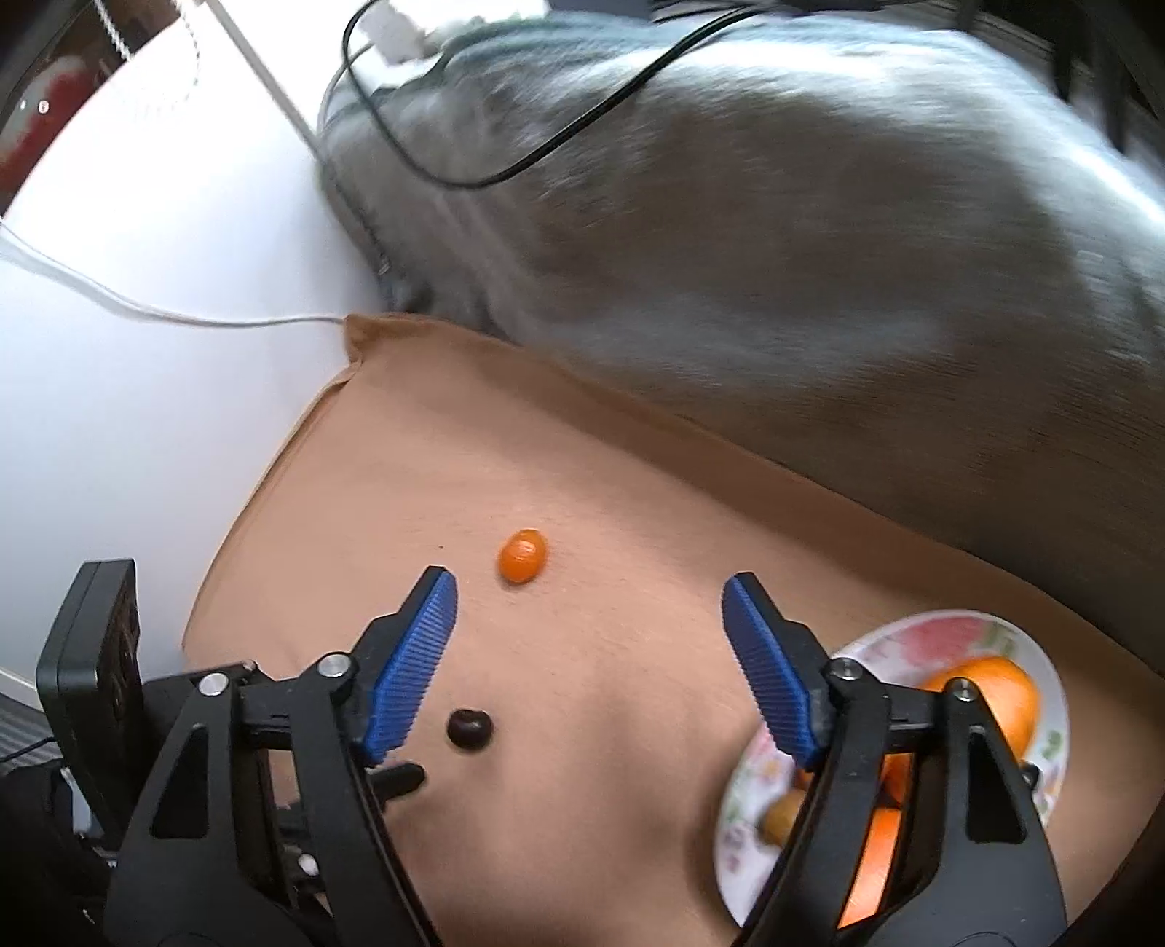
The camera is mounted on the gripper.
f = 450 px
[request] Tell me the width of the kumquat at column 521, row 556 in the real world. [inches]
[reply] 1.3 in.
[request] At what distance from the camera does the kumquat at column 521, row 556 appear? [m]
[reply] 0.224 m.
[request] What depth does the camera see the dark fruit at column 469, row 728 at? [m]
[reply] 0.192 m.
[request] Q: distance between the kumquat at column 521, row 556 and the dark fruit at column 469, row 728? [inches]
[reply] 3.7 in.
